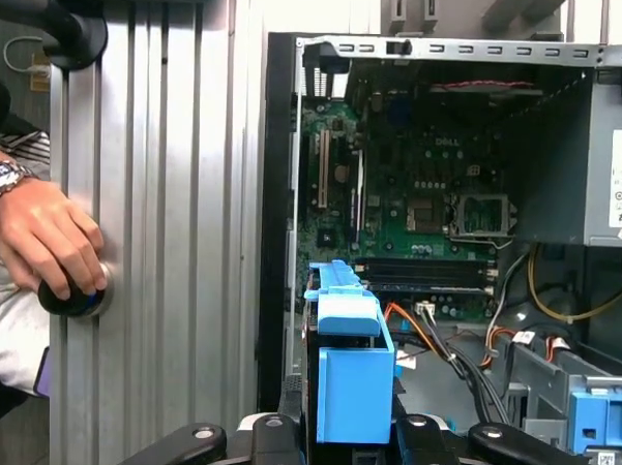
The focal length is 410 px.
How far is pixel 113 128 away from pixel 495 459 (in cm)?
51.6

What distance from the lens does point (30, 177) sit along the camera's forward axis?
0.486 metres

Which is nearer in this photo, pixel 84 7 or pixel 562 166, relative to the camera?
pixel 562 166

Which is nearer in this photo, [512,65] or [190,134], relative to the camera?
[512,65]

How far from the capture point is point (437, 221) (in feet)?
1.528

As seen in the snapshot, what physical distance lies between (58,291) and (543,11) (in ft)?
2.045

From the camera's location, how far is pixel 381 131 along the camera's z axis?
467 millimetres

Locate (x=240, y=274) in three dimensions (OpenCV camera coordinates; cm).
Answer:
(-8.4, 5.0, 49.3)

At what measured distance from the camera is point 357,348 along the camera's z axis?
0.375ft

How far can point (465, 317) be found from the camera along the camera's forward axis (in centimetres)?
47.2

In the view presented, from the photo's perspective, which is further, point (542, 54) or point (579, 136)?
point (579, 136)

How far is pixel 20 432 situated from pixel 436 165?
44.03 inches

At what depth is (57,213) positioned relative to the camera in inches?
17.77

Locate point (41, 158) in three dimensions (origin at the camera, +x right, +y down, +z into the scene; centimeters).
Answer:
(-50.9, -14.0, 77.3)

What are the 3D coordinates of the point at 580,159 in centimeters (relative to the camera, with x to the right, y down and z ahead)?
(22.2, -6.0, 33.6)

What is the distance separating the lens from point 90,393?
497 mm

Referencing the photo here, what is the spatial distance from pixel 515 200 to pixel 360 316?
393 mm

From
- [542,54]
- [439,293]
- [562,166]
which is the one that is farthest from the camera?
[439,293]

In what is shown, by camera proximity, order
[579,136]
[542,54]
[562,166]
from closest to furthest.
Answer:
1. [542,54]
2. [579,136]
3. [562,166]

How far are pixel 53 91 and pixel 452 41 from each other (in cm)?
45.9

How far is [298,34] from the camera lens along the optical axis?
0.322 m

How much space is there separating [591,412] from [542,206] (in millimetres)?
182

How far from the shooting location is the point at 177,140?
0.491 m
